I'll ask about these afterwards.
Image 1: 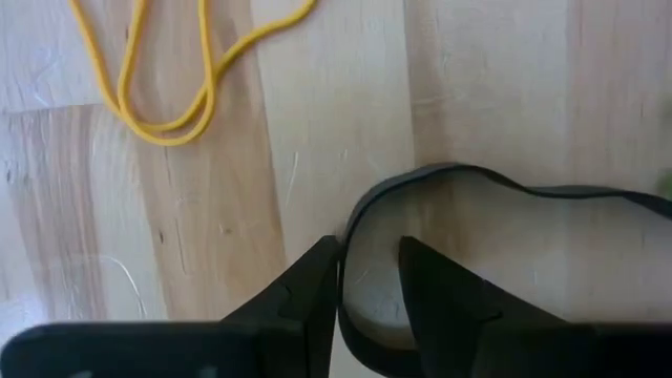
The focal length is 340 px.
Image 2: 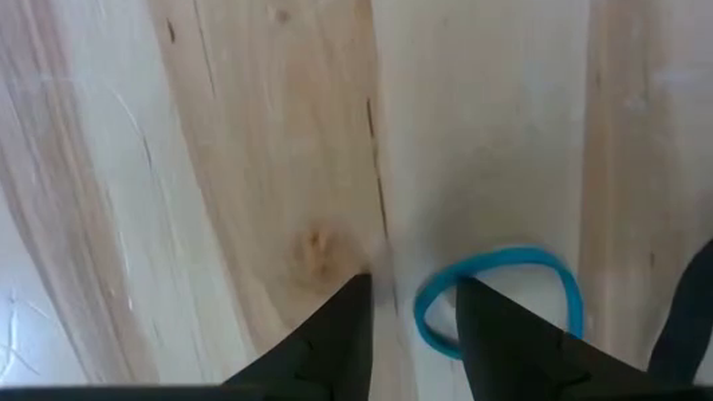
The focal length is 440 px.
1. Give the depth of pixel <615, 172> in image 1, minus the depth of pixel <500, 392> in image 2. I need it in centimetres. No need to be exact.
3 centimetres
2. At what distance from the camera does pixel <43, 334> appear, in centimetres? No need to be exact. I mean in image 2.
11 centimetres
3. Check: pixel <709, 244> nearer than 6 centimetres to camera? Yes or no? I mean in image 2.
no
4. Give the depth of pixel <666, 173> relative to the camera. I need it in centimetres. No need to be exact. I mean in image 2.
9 centimetres
